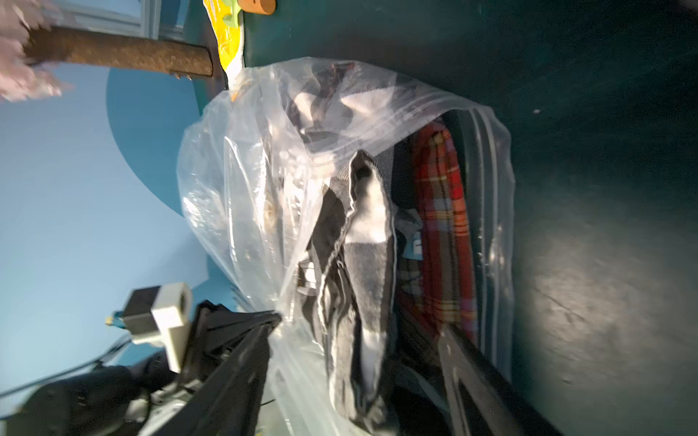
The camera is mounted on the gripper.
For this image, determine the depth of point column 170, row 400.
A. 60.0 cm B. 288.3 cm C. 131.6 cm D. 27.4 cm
D

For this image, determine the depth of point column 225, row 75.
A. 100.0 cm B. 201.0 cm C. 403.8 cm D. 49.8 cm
D

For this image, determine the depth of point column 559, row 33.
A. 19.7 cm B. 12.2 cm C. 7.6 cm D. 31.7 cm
B

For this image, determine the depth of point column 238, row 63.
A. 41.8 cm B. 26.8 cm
A

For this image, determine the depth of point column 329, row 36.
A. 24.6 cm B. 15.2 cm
A

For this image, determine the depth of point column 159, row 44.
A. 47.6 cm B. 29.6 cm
A

